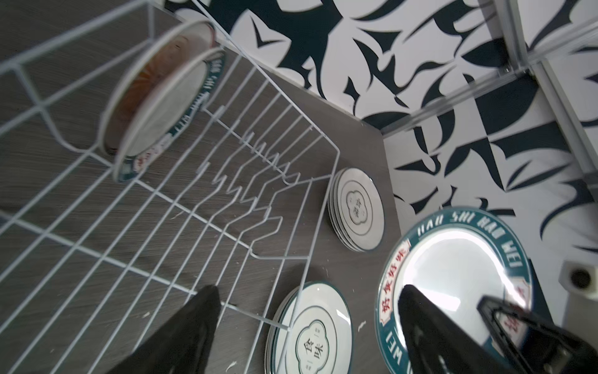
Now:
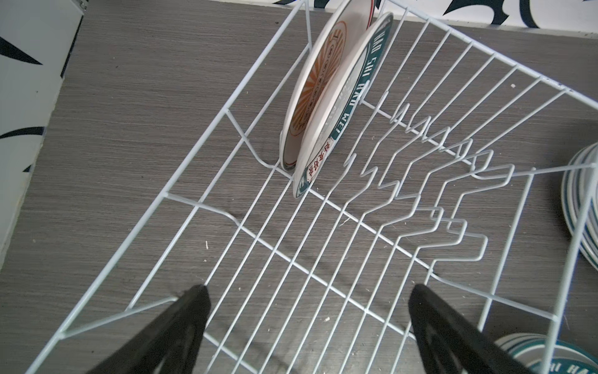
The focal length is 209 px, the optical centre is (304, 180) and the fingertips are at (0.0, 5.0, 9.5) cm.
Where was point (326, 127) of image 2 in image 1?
[159, 119]
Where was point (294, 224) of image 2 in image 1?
[110, 219]
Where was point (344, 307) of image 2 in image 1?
[166, 297]
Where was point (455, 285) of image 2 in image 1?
[266, 258]
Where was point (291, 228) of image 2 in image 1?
[105, 223]
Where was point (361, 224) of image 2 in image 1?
[192, 215]
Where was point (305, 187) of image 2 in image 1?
[130, 176]
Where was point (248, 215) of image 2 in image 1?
[28, 208]
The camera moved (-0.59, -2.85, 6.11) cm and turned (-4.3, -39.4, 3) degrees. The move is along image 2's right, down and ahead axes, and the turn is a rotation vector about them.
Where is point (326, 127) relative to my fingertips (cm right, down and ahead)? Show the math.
In image 1: (159, 119)
Lens distortion: small, but non-square pixels can throw off triangulation
Depth ~ 17.1 cm
Right of the camera ~ 1.8 cm
Down from the camera ~ -4.0 cm
Offset = (right, down, depth) - fingertips = (1.8, -4.0, 17.1) - (0.0, 5.0, 9.5) = (1.8, -9.0, 7.6) cm
If I closed now, would that point be between the fingertips? no
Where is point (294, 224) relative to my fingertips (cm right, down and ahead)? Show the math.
In image 1: (110, 219)
Lens distortion: small
Corrected for the turn = (110, 219) rotated by (4.3, 39.4, -3) degrees = (293, 198)
Disparity in y = 198 - 224 = -26 px
Pixels from centre = 198 - 180 = 18 px
Depth = (focal length * move down - pixels from centre * move ahead) / disparity = (209 * (-2.85) - 18 * 6.11) / (-26) = (-595.65 - 109.98) / (-26) = -705.63 / (-26) = 27.1 cm
Right of the camera ~ -1.4 cm
Down from the camera ~ 5.4 cm
Offset = (right, down, depth) - fingertips = (-1.4, 5.4, 27.1) - (0.0, 5.0, 9.5) = (-1.4, 0.4, 17.6) cm
If I closed now, would that point be between the fingertips? no
